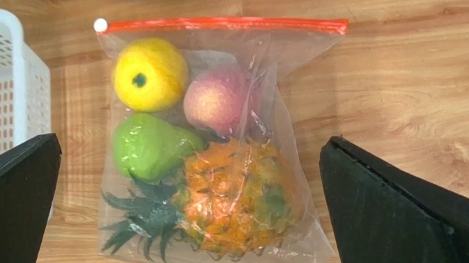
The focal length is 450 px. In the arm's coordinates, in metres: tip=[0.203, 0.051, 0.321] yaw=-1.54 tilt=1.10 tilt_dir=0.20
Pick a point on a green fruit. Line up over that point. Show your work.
Green fruit: at (151, 147)
Spot straight below the gripper: (287, 167)
Offset right in the picture ≈ -0.121 m
Offset up in the picture ≈ 0.020 m
Picture right, in the arm's axes = (cos(yaw), sin(yaw)) = (cos(-1.54), sin(-1.54)) = (0.031, -1.000)
Picture up, in the arm's axes = (-sin(yaw), cos(yaw)) = (1.000, 0.031)
Move = offset right × picture right + offset up × picture up = -0.121 × (0.031, -1.000) + 0.020 × (1.000, 0.031) = (0.016, 0.122) m
Target = tip + move = (0.203, 0.051) + (0.016, 0.122) = (0.219, 0.173) m
Distance to move = √(0.016² + 0.122²) = 0.123 m
Lined up before moving (within 0.02 m)? 0.123 ≥ 0.02, so no
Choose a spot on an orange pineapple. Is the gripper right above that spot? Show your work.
Orange pineapple: at (234, 200)
Spot straight below the gripper: (287, 167)
Offset right in the picture ≈ -0.038 m
Offset up in the picture ≈ -0.027 m
Picture right, in the arm's axes = (cos(yaw), sin(yaw)) = (cos(-1.54), sin(-1.54)) = (0.031, -1.000)
Picture up, in the arm's axes = (-sin(yaw), cos(yaw)) = (1.000, 0.031)
Move = offset right × picture right + offset up × picture up = -0.038 × (0.031, -1.000) + (-0.027) × (1.000, 0.031) = (-0.028, 0.037) m
Target = tip + move = (0.203, 0.051) + (-0.028, 0.037) = (0.175, 0.088) m
Distance to move = √((-0.028)² + 0.037²) = 0.046 m
Lined up (within 0.02 m)? 0.046 ≥ 0.02, so no
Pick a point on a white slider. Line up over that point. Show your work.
White slider: at (100, 26)
Spot straight below the gripper: (287, 167)
Offset right in the picture ≈ -0.198 m
Offset up in the picture ≈ 0.158 m
Picture right, in the arm's axes = (cos(yaw), sin(yaw)) = (cos(-1.54), sin(-1.54)) = (0.031, -1.000)
Picture up, in the arm's axes = (-sin(yaw), cos(yaw)) = (1.000, 0.031)
Move = offset right × picture right + offset up × picture up = -0.198 × (0.031, -1.000) + 0.158 × (1.000, 0.031) = (0.152, 0.203) m
Target = tip + move = (0.203, 0.051) + (0.152, 0.203) = (0.355, 0.254) m
Distance to move = √(0.152² + 0.203²) = 0.254 m
Lined up before moving (within 0.02 m)? 0.254 ≥ 0.02, so no
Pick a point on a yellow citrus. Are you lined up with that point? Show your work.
Yellow citrus: at (150, 73)
Spot straight below the gripper: (287, 167)
Offset right in the picture ≈ -0.122 m
Offset up in the picture ≈ 0.091 m
Picture right, in the arm's axes = (cos(yaw), sin(yaw)) = (cos(-1.54), sin(-1.54)) = (0.031, -1.000)
Picture up, in the arm's axes = (-sin(yaw), cos(yaw)) = (1.000, 0.031)
Move = offset right × picture right + offset up × picture up = -0.122 × (0.031, -1.000) + 0.091 × (1.000, 0.031) = (0.087, 0.125) m
Target = tip + move = (0.203, 0.051) + (0.087, 0.125) = (0.290, 0.176) m
Distance to move = √(0.087² + 0.125²) = 0.152 m
Lined up (within 0.02 m)? 0.152 ≥ 0.02, so no
